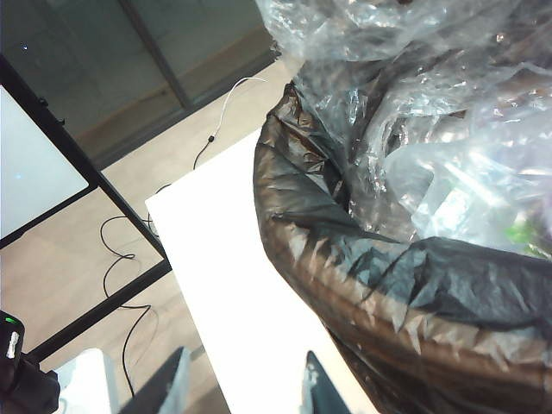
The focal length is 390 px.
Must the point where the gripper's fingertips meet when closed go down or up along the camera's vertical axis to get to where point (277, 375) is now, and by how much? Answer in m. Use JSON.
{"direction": "down", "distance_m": 0.130}

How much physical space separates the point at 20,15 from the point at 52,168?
5.769ft

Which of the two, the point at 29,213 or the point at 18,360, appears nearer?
the point at 18,360

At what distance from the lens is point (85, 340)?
5.373 ft

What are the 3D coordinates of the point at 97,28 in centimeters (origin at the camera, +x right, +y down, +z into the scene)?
(-107.6, -104.0, 231.7)

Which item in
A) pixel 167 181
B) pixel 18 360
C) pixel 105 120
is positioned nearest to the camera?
pixel 18 360

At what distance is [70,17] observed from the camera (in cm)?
223.1

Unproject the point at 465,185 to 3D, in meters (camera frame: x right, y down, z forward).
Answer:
(0.073, -0.008, 0.156)

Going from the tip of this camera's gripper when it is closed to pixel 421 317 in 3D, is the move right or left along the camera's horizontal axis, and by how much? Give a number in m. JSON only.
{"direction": "right", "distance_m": 0.047}

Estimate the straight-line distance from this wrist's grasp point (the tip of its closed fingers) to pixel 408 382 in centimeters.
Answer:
5.0

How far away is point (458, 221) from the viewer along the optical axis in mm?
157

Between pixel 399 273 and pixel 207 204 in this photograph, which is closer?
pixel 399 273

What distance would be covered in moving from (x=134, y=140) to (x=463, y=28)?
2.77m

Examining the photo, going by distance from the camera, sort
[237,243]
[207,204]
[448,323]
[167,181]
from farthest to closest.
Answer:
[167,181] > [207,204] > [237,243] > [448,323]

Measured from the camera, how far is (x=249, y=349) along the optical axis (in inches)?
16.47

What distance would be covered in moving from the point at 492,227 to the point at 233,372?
331 mm

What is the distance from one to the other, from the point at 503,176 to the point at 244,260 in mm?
392

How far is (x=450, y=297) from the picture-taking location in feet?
0.37

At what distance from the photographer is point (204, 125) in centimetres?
256.3

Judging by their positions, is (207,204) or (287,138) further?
(207,204)

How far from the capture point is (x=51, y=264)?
2027mm

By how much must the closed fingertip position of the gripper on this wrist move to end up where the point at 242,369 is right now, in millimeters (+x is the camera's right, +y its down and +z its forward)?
(-30, 132, 310)

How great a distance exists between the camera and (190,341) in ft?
4.71

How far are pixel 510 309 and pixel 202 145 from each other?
7.817 feet

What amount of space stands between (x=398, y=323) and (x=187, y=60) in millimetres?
2784

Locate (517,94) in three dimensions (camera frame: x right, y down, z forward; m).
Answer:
(0.099, -0.047, 0.165)

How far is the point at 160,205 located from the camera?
67.0 centimetres
